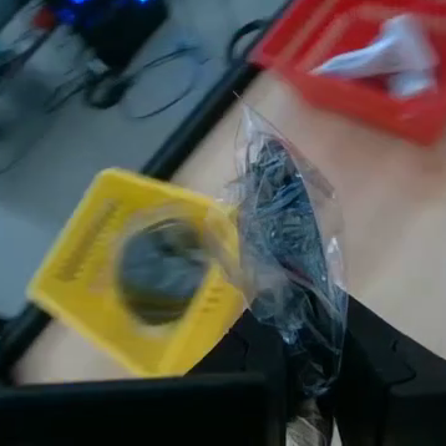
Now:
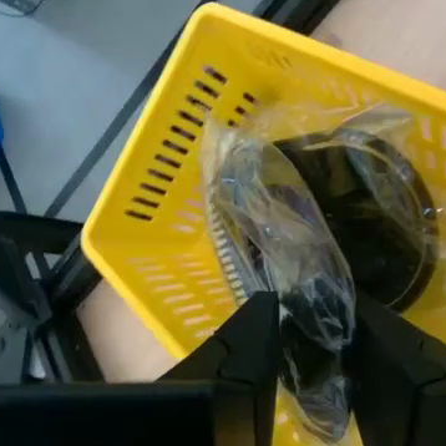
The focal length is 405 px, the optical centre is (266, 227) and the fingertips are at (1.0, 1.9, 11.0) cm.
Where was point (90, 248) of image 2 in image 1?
[42, 293]
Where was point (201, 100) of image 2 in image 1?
[105, 220]
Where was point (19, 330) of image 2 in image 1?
out of view
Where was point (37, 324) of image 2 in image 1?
out of view
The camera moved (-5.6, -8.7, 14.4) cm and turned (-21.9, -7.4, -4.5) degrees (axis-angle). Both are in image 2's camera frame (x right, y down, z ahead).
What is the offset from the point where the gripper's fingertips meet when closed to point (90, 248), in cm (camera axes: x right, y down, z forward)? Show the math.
In image 1: (42, 293)
Lens distortion: small
Without the rotation = (42, 293) rotated by (21.9, 7.4, 4.5) degrees = (105, 122)
Parallax in y = 122 - 248 = -126 px
Pixels from centre = 122 - 227 = -105 px
Depth = (focal length * move down - pixels from centre * move ahead) / parallax = (405 * (-8.7) - (-105) * 14.4) / (-126) = (-3523.5 - (-1512)) / (-126) = -2011.5 / (-126) = 16.0 cm
Right of the camera = (x - centre x) * depth / focal length = (90 - 266) * 16.0 / 405 = -7.0 cm
Down from the camera = (y - centre y) * depth / focal length = (248 - 227) * 16.0 / 405 = 0.8 cm
From the fingertips = (right, down, depth) - fingertips = (-7.0, 0.8, 16.0) - (1.0, 1.9, 11.0) = (-8.0, -1.1, 5.0) cm
Is that point where the fingertips would close? no
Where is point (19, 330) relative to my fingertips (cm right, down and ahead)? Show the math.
In image 1: out of view, so can't triangulate
Depth ≈ 24.1 cm
Right of the camera ≈ -14.9 cm
Down from the camera ≈ 6.2 cm
From the fingertips = (right, down, depth) - fingertips = (-14.9, 6.2, 24.1) - (1.0, 1.9, 11.0) = (-15.9, 4.3, 13.1) cm
Is that point where the fingertips would close? no
